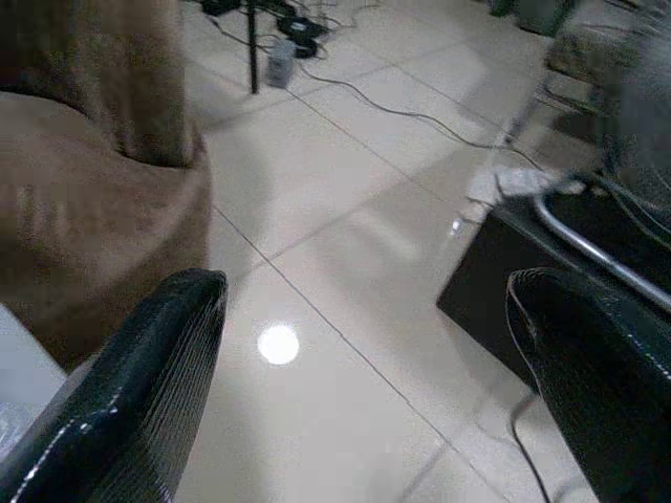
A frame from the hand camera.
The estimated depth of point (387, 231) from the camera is 1.072 m.
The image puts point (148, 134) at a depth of 0.588 m.
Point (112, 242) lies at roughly 0.533 m from the camera.
